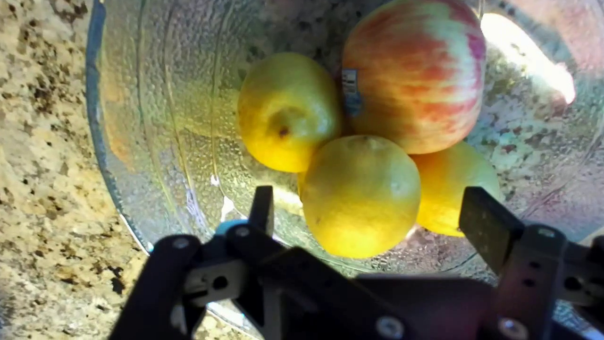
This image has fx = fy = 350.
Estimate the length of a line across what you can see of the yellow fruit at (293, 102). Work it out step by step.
True span ≈ 6.1 cm
Opposite edges: (248, 150), (326, 70)
Span in the image = √((326 − 248)² + (150 − 70)²) = 112 px
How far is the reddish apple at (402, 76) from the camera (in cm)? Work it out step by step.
True span ≈ 6.5 cm
Opposite edges: (342, 76), (483, 76)
Span in the image = 483 − 342 = 141 px
Distance = focal length × true span ÷ span in the image = 350 × 6.5 ÷ 141 = 16.1 cm
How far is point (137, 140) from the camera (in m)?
0.175
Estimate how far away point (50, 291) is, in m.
0.358
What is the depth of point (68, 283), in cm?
35.1
